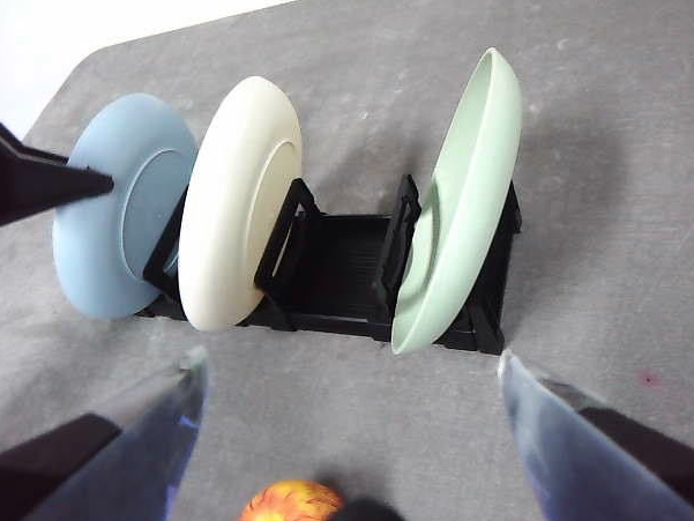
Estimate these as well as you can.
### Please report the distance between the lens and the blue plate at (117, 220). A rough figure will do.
16 inches

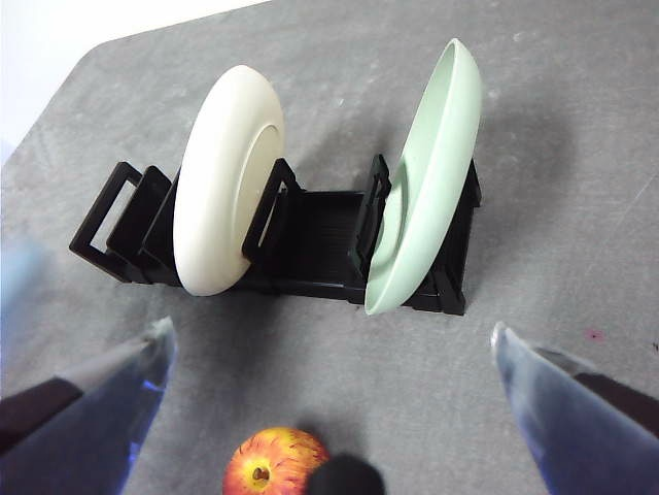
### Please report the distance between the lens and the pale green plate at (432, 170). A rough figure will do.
10 inches

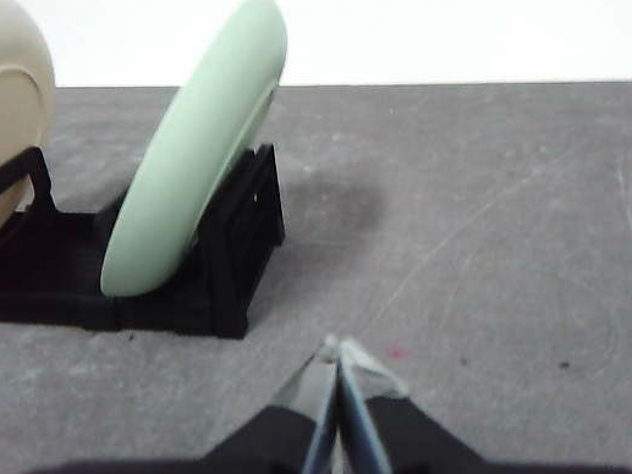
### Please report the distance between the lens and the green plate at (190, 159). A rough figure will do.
10 inches

